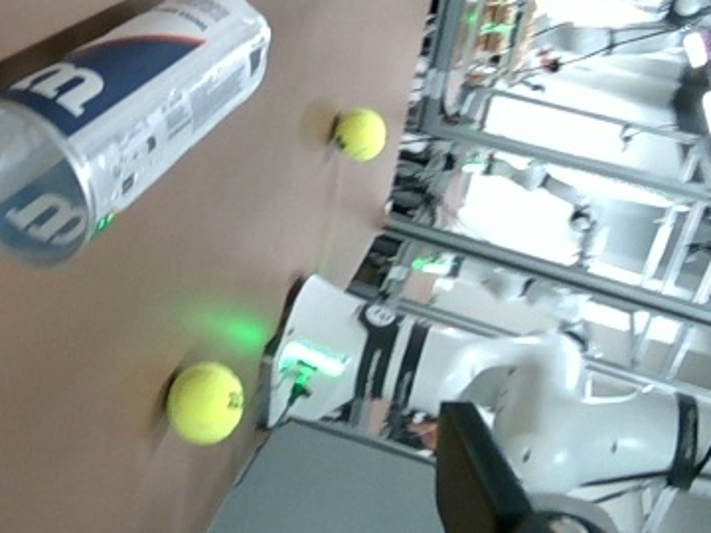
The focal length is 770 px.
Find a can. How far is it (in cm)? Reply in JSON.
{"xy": [42, 160], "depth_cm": 31.3}
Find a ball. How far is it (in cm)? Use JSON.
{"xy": [204, 397], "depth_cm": 64.4}
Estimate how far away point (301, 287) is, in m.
1.07
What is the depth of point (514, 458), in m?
0.91
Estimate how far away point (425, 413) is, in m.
1.03
